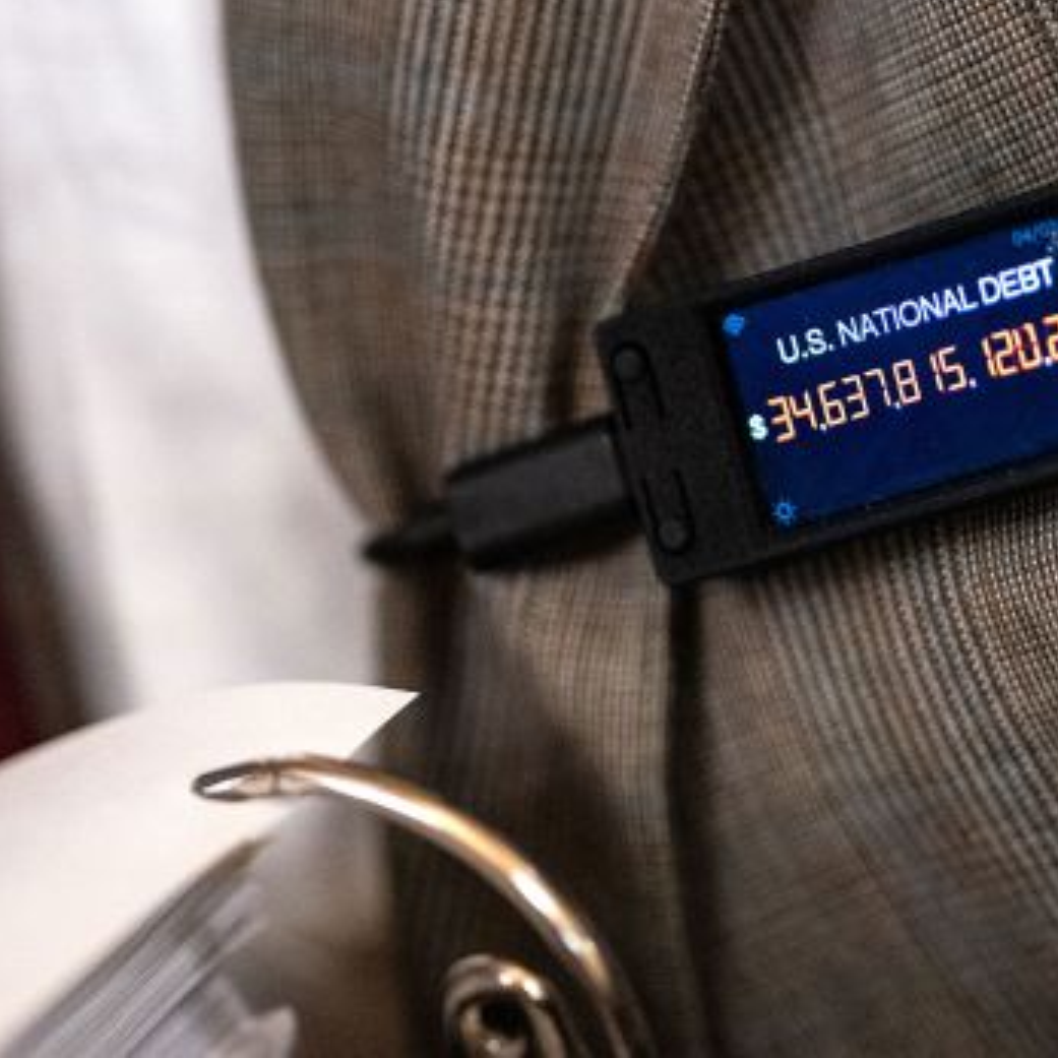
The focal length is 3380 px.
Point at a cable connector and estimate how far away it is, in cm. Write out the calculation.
Position in the image: (516, 504)
Opposite edges: (364, 559), (617, 468)
Apparent size = √((617 - 364)² + (559 - 468)²) = 269 px
Actual size ≈ 2.9 cm
Depth = focal length · actual size / apparent size = 3380 · 2.9 / 269 = 36.4 cm
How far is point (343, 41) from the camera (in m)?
0.372
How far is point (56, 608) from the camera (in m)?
0.436
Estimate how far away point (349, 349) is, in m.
0.389
